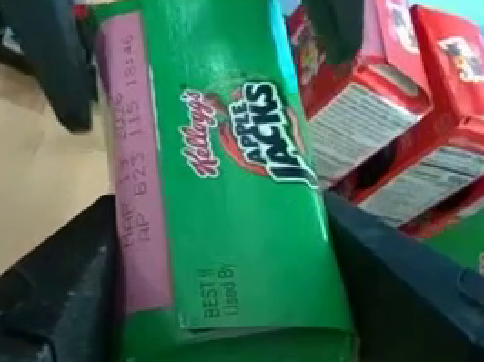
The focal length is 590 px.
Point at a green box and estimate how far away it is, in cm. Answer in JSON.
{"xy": [239, 331], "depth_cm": 7.8}
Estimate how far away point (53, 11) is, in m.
0.10
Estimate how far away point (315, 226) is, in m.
0.09
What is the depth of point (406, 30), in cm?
25.0
